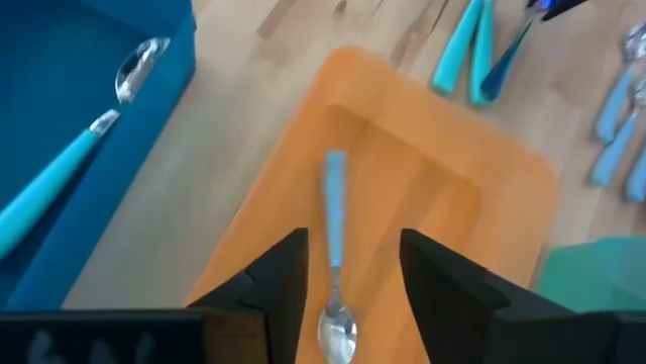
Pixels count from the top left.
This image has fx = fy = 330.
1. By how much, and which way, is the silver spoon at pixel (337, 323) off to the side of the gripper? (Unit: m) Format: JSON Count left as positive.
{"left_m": 0.002}
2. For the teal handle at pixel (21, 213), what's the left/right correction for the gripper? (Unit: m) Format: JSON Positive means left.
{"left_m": 0.210}
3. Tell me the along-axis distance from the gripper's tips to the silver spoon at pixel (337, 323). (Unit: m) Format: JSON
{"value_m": 0.092}
